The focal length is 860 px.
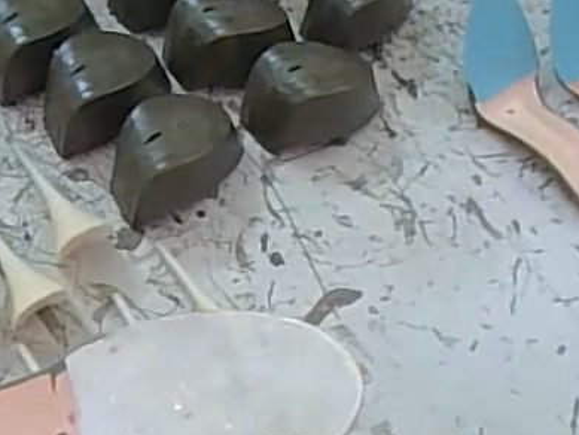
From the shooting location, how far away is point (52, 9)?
0.699 metres

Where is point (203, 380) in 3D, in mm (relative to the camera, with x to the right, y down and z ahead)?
(-32, 61, 322)

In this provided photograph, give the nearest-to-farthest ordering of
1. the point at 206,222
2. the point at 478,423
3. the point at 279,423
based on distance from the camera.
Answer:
the point at 279,423 < the point at 478,423 < the point at 206,222

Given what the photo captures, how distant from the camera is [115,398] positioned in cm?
33.3

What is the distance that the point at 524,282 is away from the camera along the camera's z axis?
648 mm

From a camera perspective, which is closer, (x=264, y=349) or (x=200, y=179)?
(x=264, y=349)

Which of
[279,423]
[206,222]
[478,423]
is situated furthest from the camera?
[206,222]

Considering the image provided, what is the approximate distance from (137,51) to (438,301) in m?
0.298

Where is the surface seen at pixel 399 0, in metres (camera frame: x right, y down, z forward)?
(0.092, -0.182, 0.727)

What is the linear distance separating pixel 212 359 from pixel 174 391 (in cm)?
1.8

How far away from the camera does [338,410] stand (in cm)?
29.5

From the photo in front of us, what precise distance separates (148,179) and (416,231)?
208mm

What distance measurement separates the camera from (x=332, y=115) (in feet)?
2.214

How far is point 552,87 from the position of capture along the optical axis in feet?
2.438

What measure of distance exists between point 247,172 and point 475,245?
18.3cm

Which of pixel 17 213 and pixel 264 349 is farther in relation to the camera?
pixel 17 213

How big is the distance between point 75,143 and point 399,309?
276 mm

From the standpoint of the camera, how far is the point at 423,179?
0.691 meters

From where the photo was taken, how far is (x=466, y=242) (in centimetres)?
66.3

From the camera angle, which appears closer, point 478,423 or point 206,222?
point 478,423

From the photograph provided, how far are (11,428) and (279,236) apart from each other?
0.347 meters

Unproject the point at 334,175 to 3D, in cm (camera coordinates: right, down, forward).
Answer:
(3.5, -3.4, 68.7)

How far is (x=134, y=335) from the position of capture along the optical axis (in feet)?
1.101
